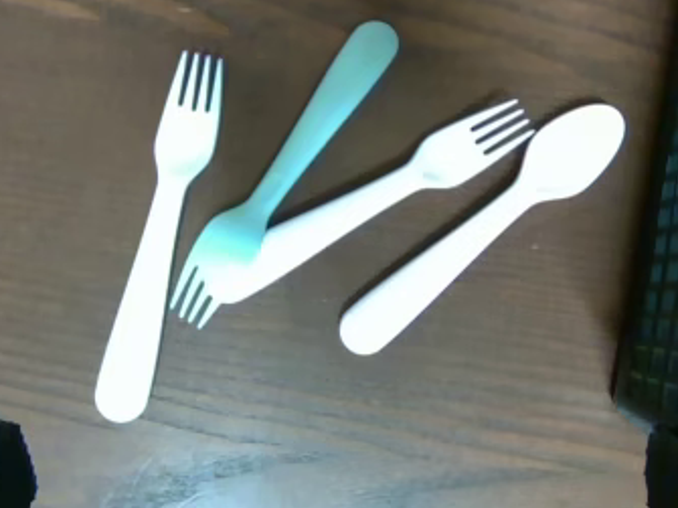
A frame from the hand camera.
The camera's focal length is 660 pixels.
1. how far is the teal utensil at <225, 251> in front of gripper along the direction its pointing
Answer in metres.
0.180 m
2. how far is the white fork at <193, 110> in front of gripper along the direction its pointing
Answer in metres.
0.217 m
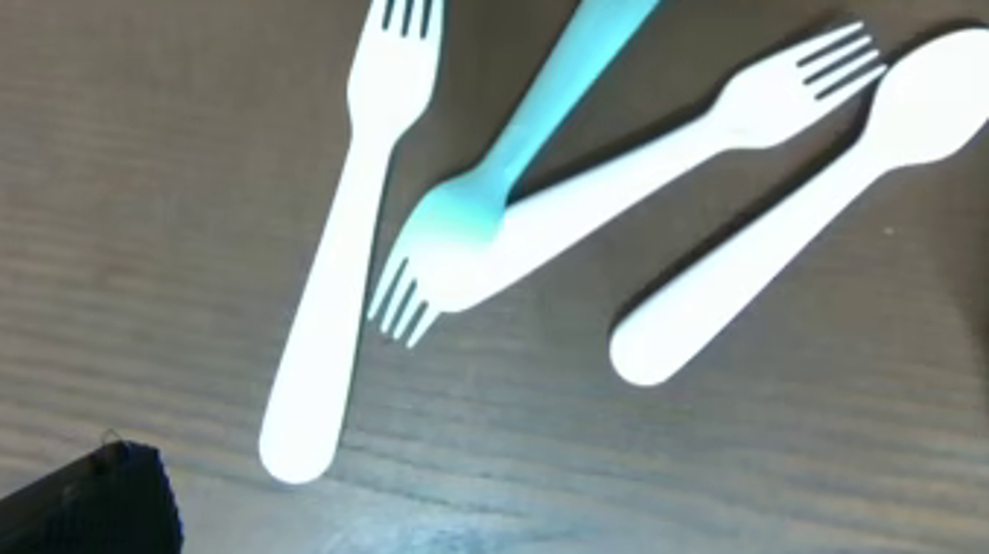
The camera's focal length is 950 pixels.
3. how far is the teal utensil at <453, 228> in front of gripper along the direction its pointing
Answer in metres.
0.179 m
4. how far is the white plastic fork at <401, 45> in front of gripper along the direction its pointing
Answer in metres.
0.214 m
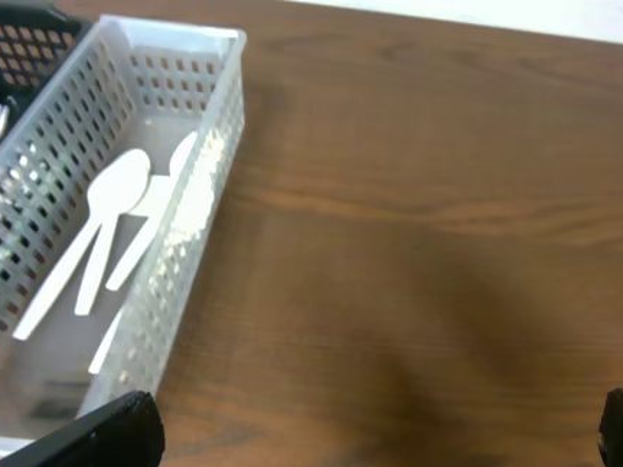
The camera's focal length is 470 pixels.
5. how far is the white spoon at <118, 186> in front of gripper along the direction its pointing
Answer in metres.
0.294 m
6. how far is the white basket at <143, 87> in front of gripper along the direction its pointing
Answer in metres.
0.366 m
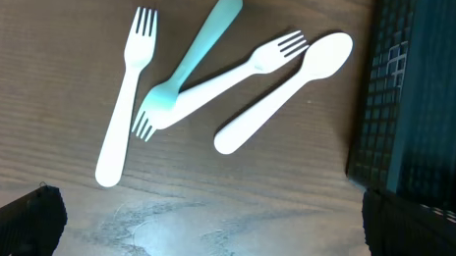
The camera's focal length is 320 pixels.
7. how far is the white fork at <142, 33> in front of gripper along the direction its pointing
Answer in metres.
0.218 m
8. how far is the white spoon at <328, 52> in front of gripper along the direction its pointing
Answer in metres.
0.215 m
